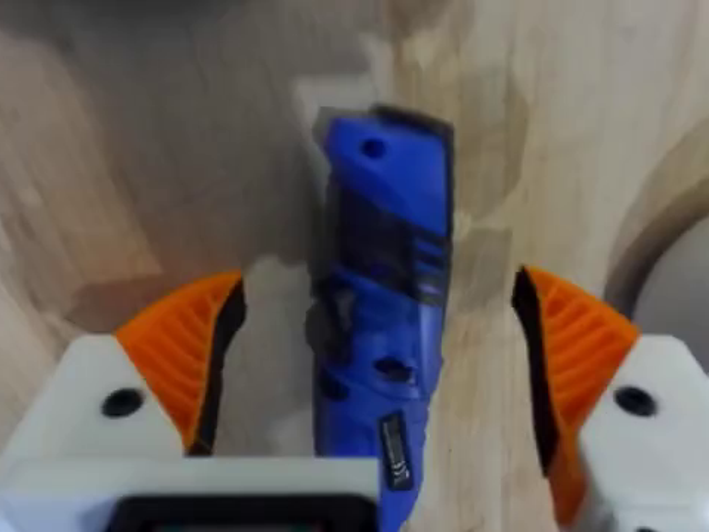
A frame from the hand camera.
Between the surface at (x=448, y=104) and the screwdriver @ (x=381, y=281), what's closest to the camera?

the screwdriver @ (x=381, y=281)

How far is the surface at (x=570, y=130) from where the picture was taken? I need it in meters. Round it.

0.23m

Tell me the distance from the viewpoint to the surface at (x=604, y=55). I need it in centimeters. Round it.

21cm

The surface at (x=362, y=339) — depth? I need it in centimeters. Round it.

18cm

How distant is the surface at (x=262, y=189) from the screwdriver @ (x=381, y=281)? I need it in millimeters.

54mm

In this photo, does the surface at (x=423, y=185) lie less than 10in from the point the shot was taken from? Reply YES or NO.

YES

